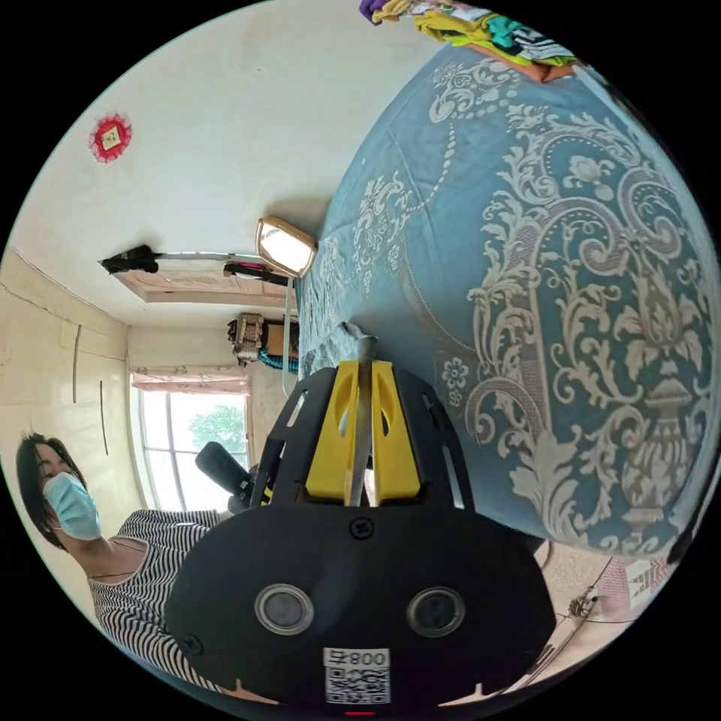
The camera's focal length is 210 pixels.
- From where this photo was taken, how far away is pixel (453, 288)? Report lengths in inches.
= 11.0
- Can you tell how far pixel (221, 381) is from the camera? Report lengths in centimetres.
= 324.3
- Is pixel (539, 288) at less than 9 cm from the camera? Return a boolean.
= False
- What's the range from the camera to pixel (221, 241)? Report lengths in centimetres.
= 113.7
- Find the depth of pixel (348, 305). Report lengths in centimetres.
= 66.9
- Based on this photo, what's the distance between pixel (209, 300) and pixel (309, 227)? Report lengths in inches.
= 76.8
